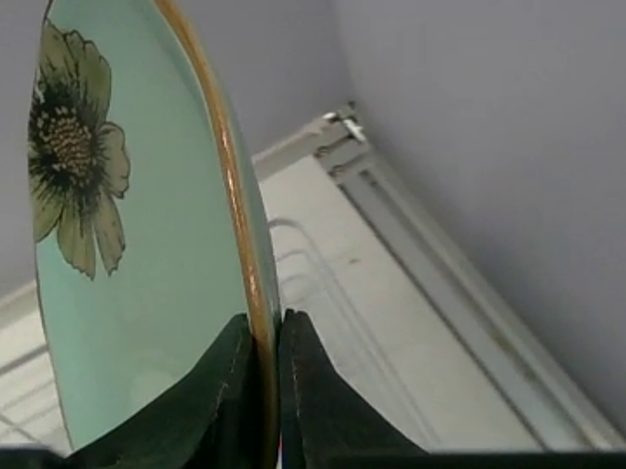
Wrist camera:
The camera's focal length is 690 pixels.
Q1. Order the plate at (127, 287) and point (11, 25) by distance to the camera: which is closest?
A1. plate at (127, 287)

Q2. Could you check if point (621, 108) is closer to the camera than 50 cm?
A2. Yes

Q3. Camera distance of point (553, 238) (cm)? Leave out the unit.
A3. 47.2

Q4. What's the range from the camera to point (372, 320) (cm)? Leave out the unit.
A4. 58.8

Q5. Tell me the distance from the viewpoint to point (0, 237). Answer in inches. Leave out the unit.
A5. 24.1

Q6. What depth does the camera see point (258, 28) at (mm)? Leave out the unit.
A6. 599

